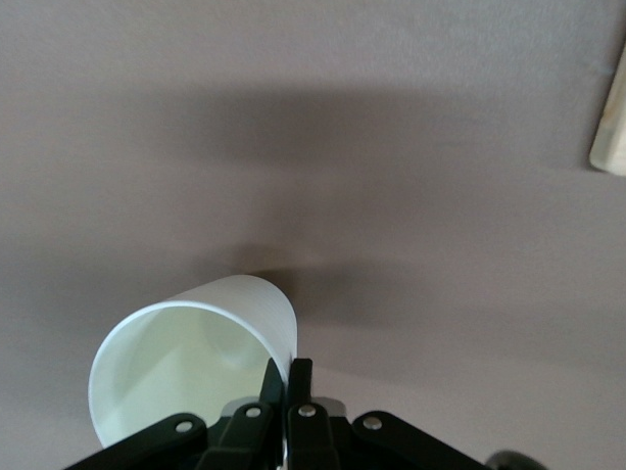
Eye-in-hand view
Operator: Is the cup at <191, 360> more distant from the camera than 3.5 inches?
Robot: yes
Operator: Say which is more distant from the camera: the surface at <27, 463> or the surface at <293, 357>.
Robot: the surface at <27, 463>
Operator: If I drew a straight line from the surface at <298, 98> to the surface at <293, 357>, how long would it be? Use inches. No need to be exact.
Robot: 5 inches
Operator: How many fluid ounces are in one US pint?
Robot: 16 fluid ounces
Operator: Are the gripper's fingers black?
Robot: Yes, they're black.
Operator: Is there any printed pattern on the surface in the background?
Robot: No, it looks plain and greyish, with only soft blurry shadows across it.
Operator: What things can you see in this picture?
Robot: A white cup, a black gripper, a pale object at the right edge and a grey surface.
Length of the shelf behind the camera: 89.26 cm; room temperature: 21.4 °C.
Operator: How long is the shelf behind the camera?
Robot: 89.26 cm
